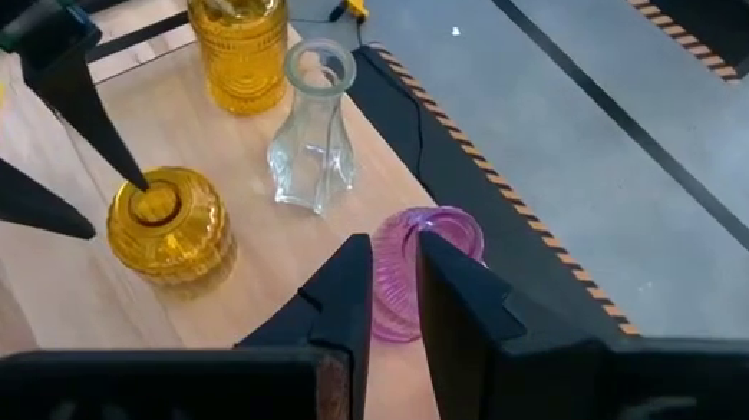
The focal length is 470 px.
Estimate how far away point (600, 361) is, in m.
0.039
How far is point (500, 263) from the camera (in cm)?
137.2
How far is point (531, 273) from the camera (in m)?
1.370
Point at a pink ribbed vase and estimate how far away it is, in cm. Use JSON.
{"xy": [451, 222], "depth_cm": 20.9}
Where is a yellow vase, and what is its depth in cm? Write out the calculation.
Position in the image: (237, 2)
Edges: (191, 22), (287, 22)
Size in the image = 287 - 191 = 96 px
Real size ≈ 6.0 cm
Distance = focal length * real size / size in the image = 470 * 6.0 / 96 = 29.4 cm
